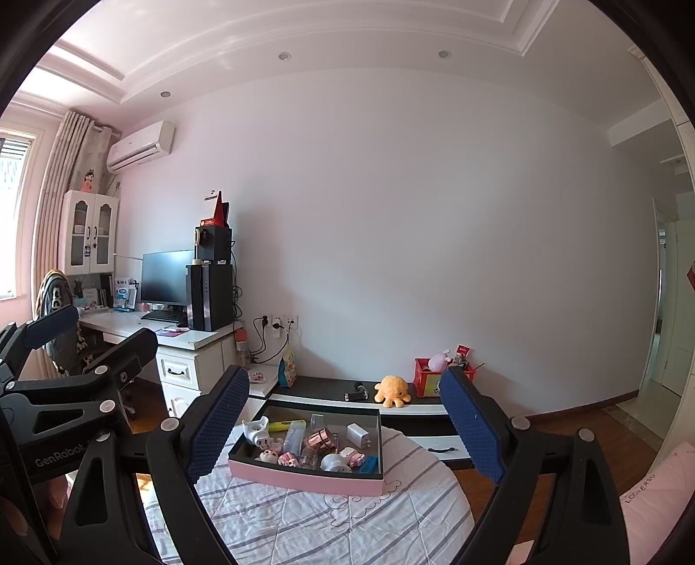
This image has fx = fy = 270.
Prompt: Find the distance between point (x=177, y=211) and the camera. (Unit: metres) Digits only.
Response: 1.65

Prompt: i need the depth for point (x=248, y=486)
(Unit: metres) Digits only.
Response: 0.37

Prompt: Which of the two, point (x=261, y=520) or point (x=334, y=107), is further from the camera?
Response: point (x=334, y=107)

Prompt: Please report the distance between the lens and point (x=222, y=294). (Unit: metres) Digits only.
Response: 1.43

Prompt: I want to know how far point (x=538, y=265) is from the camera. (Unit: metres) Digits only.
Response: 1.43

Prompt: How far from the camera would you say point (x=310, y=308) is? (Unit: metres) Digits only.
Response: 1.60

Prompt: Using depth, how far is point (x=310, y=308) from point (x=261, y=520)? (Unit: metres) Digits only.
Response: 1.34

